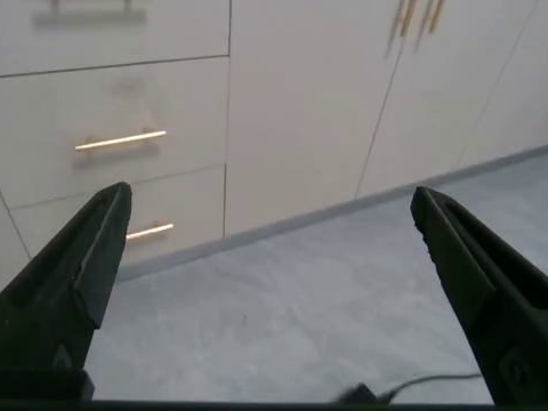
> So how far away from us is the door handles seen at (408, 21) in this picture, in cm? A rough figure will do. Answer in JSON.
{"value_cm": 70}
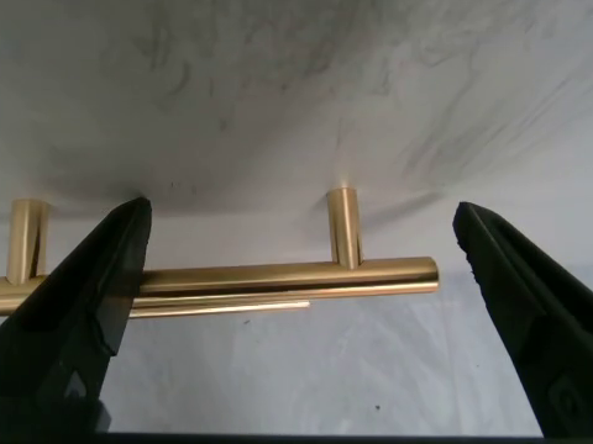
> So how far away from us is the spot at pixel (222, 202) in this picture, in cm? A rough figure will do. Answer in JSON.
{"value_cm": 18}
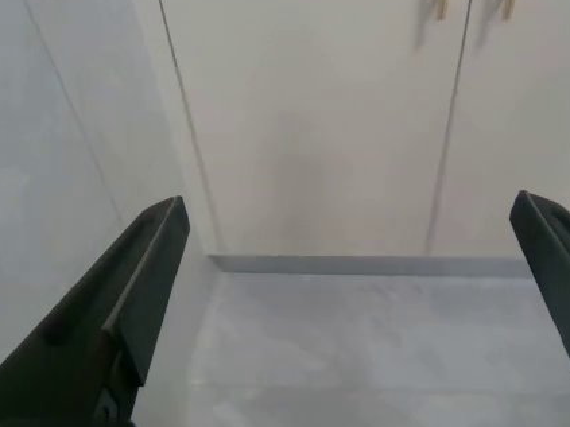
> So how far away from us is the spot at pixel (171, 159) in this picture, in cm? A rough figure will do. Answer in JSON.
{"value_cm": 62}
